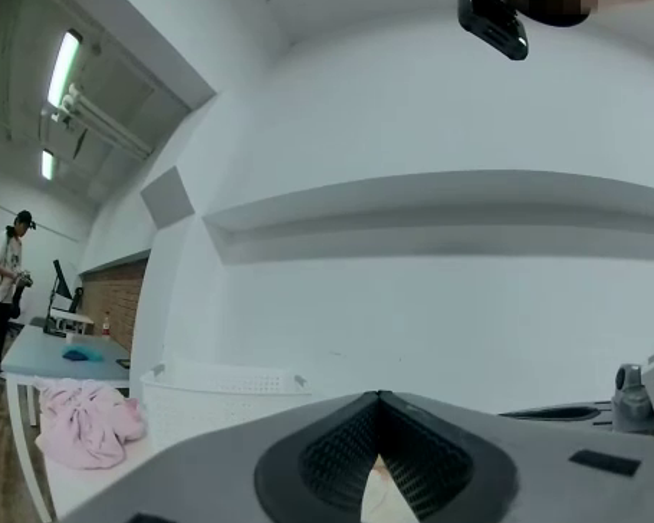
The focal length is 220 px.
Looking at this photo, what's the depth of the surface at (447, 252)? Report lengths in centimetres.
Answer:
52.6
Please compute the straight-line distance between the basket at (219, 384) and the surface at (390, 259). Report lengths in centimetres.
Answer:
59.8
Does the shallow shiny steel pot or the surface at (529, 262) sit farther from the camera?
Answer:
Not in the image.
